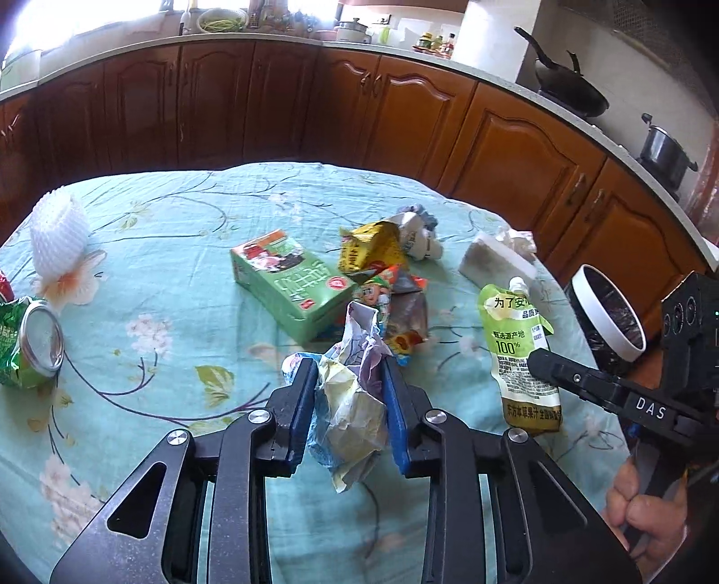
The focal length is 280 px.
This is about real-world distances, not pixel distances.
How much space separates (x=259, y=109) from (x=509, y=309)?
144.9 centimetres

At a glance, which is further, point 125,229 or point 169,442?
point 125,229

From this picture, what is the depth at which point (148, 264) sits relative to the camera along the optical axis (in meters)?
0.20

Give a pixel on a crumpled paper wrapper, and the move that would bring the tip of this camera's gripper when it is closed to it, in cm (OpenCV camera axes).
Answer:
(353, 404), offset (0.3, 0.6, -3.3)

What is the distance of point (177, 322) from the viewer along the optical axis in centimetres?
17.2

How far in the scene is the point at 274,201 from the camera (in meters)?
0.30

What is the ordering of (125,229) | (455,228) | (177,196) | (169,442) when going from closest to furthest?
1. (169,442)
2. (125,229)
3. (177,196)
4. (455,228)

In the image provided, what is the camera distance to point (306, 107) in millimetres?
1257

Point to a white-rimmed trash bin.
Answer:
(607, 315)

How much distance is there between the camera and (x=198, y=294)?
0.19 m

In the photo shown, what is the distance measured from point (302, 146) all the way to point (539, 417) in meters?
1.65

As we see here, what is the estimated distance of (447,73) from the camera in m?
0.66

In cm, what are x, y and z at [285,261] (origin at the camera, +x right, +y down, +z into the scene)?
(-4.3, -2.4, 19.3)

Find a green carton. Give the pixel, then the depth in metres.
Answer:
(292, 288), 0.175 metres

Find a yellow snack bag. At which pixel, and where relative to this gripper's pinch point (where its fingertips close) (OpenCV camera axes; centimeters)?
(369, 252), offset (1.8, -6.8, 8.0)

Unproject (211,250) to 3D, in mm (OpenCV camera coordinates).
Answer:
(-121, -40, 227)

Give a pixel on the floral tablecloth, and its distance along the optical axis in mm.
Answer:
[180,360], 155 mm

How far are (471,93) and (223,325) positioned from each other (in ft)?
3.11

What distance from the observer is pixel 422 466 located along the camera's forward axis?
0.06m

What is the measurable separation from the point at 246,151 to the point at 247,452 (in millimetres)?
1529

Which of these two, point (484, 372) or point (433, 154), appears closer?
point (484, 372)

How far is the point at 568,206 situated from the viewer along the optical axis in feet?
1.85

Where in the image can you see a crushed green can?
[32, 346]
